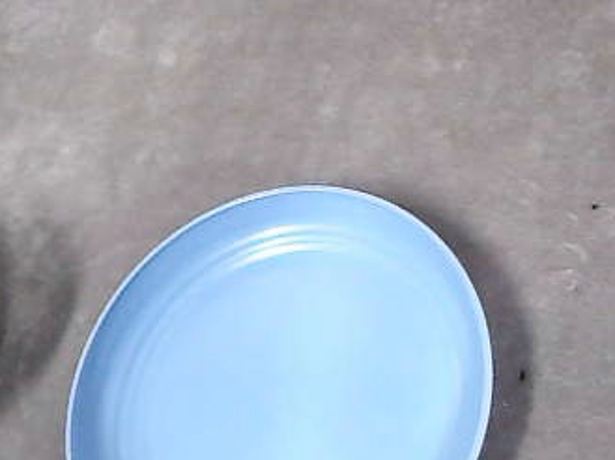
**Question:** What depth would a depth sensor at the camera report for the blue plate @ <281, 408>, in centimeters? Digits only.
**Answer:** 37.1

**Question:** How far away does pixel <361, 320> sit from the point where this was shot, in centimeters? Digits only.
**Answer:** 38.4

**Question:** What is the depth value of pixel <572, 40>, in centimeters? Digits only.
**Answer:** 41.8

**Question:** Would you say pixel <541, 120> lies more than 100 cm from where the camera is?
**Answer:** No.

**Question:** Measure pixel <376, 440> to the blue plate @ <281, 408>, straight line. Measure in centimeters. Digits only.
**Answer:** 4.7

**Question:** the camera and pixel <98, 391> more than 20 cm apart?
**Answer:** Yes.

